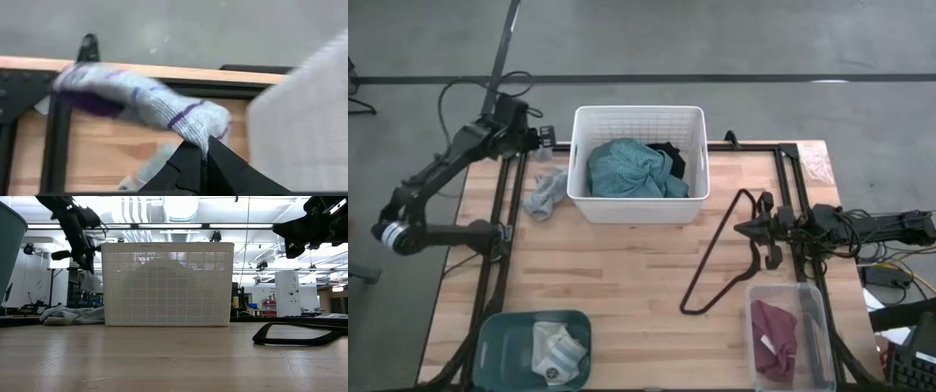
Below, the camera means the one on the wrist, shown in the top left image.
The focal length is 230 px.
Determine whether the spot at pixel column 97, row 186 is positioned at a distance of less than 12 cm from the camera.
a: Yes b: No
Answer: b
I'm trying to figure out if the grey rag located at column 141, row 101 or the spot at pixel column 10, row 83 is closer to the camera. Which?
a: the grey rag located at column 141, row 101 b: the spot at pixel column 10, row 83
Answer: a
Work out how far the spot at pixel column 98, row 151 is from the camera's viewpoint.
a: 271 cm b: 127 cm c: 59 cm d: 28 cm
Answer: d
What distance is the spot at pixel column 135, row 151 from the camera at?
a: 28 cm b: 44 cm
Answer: a
